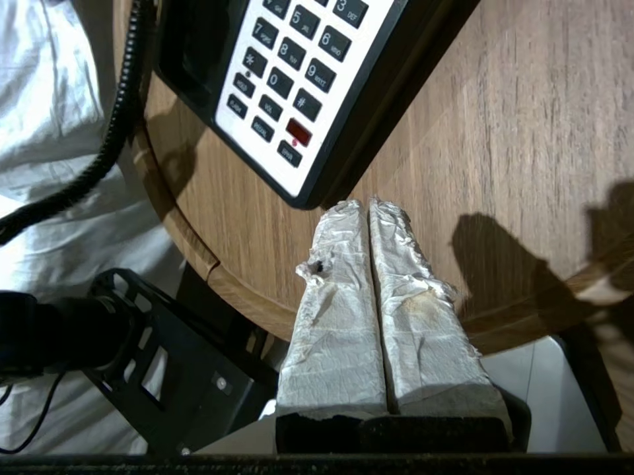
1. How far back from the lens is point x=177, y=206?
333 mm
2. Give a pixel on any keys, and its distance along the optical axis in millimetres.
x=281, y=82, 209 mm
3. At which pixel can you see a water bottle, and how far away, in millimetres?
I can't tell, because I don't see any water bottle.
